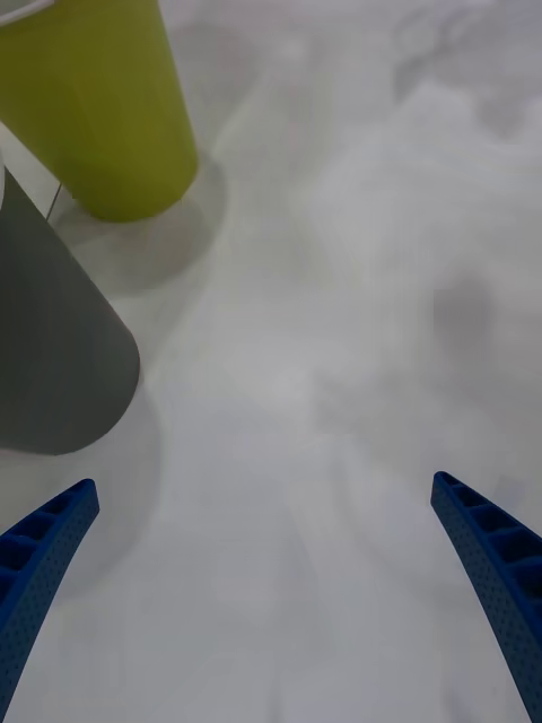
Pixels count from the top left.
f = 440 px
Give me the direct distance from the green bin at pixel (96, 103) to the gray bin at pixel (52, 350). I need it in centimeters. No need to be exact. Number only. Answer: 22
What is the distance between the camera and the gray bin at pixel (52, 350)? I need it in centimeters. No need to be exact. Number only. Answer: 30
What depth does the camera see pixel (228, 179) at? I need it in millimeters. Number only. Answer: 513
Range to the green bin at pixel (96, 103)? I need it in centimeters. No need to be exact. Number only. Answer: 37
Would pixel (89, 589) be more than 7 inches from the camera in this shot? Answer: Yes.
